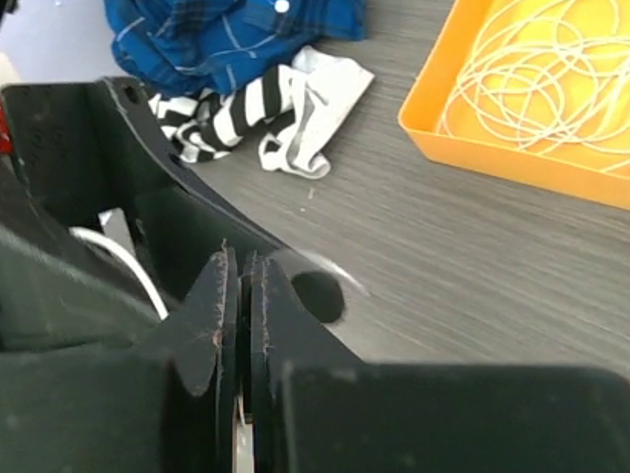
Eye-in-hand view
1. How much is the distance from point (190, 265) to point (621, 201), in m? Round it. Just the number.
0.33
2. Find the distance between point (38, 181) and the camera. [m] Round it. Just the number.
0.18
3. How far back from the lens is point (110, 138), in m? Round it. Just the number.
0.21
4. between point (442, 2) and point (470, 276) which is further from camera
point (442, 2)
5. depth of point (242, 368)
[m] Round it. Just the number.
0.08
